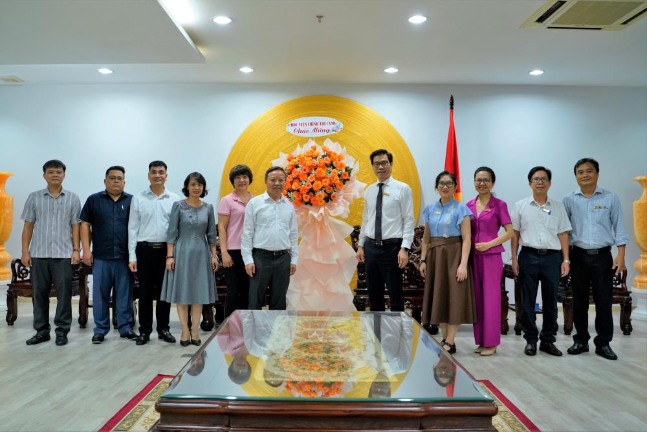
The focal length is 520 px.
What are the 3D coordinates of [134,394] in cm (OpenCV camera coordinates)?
(-116, 109, 317)

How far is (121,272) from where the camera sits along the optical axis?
4.52 meters

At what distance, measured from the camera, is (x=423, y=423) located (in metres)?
1.50

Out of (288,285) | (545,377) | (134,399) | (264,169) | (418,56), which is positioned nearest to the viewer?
(134,399)

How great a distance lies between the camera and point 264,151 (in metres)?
6.41

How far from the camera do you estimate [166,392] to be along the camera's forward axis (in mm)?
1531

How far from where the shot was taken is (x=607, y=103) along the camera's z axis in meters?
6.53

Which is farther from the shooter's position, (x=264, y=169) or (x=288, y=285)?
(x=264, y=169)

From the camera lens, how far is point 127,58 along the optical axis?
508 centimetres

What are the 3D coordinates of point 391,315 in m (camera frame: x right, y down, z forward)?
(0.38, 0.55, 2.85)

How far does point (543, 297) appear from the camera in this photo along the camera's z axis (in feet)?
14.0

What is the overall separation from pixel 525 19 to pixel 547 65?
149 centimetres

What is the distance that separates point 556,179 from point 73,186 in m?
6.05

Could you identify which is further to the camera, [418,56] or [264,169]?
[264,169]

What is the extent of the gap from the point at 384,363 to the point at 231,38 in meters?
3.82

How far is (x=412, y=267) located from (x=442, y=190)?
4.72 ft

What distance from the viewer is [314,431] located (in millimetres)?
1474

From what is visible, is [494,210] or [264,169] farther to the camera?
[264,169]

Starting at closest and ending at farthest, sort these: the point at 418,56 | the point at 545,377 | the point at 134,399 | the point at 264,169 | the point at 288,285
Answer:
the point at 134,399
the point at 545,377
the point at 288,285
the point at 418,56
the point at 264,169

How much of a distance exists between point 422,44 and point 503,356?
2.94 meters

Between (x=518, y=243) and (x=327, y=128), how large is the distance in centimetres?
293

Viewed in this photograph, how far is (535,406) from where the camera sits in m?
3.03

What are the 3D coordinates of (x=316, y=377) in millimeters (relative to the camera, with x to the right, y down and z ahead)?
(-22, 524, 1681)
